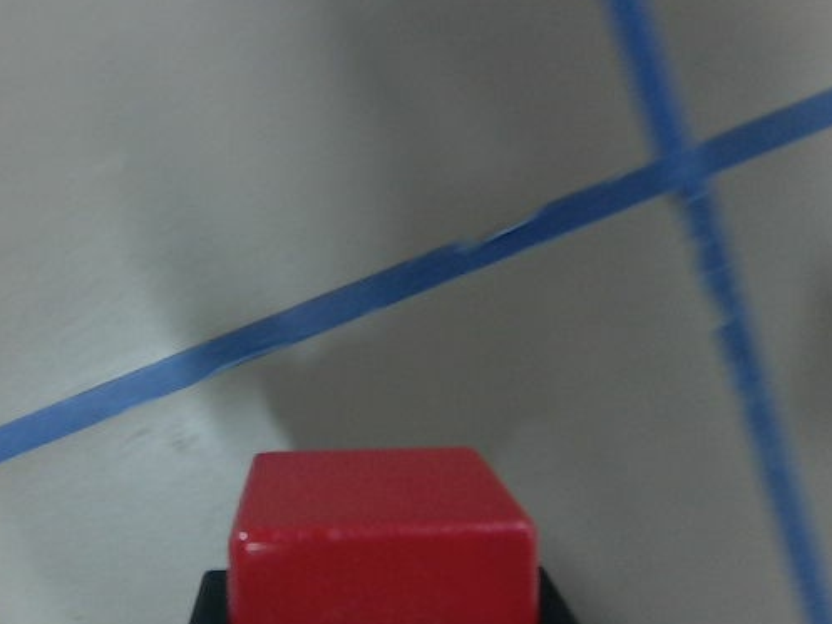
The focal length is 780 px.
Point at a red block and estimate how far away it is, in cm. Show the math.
Position in the image: (382, 569)
Endpoints: (230, 588), (536, 588)
Apparent size = 536 - 230 = 306 px
Actual size: about 5.0 cm
Distance = focal length * actual size / apparent size = 780 * 5.0 / 306 = 12.7 cm
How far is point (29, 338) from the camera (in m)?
0.226
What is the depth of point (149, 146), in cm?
21.9
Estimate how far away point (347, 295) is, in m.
0.224
